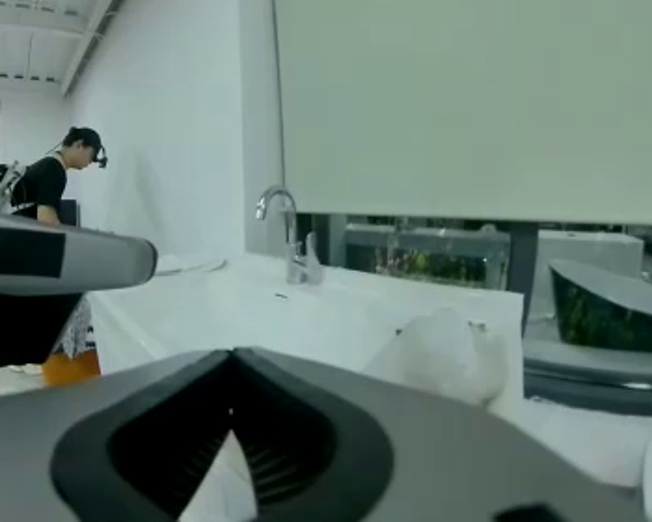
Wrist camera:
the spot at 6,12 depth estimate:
70.9cm
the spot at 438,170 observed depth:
73.8cm
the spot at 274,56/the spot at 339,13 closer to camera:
The spot at 339,13
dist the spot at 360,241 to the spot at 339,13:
106.9cm
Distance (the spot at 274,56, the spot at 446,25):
63.0cm
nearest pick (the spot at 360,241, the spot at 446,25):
The spot at 446,25
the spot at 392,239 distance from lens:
146.1cm
